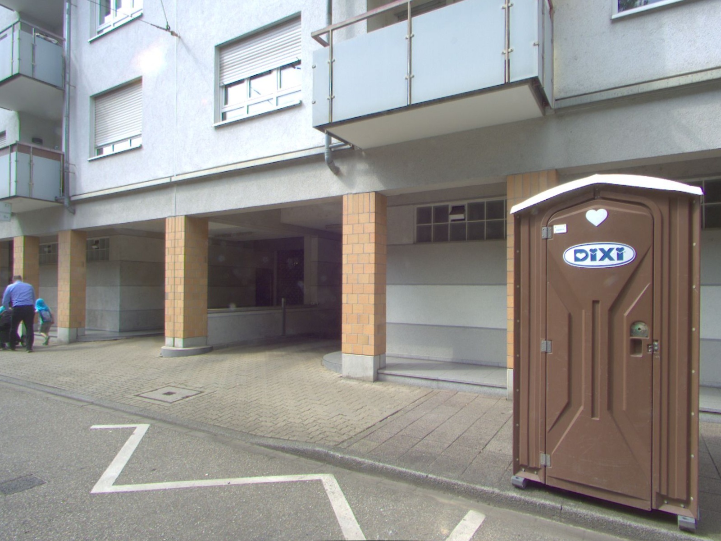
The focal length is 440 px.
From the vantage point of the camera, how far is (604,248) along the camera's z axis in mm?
3061

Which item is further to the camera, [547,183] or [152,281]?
[152,281]

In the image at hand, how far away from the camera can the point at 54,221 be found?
1205cm

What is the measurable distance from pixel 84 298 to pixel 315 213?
6.48m

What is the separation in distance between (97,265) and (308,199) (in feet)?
29.8

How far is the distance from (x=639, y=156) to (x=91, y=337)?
40.4 feet

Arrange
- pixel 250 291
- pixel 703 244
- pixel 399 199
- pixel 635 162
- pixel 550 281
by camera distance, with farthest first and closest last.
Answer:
pixel 250 291 → pixel 399 199 → pixel 635 162 → pixel 550 281 → pixel 703 244

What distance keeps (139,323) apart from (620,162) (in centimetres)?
1268

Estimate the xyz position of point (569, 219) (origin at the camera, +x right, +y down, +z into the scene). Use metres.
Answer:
(1.46, -0.34, 3.06)

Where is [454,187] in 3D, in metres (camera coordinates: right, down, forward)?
(1.36, -1.15, 6.41)

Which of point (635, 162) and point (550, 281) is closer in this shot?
point (550, 281)

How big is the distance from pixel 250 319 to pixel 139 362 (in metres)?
2.80

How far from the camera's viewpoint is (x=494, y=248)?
23.3ft

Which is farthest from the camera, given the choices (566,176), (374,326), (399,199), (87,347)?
(87,347)

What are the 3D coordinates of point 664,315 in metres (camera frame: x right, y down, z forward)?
(1.93, 0.27, 2.77)

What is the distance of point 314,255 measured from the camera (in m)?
13.1

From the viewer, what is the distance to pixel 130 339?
11325 mm

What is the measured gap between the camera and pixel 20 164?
10.8 metres

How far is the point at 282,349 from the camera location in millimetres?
9563

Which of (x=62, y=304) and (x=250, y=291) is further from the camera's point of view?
(x=250, y=291)

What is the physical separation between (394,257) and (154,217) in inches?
212

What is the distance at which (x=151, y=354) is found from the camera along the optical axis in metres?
9.20

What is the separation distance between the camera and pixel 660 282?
276 centimetres
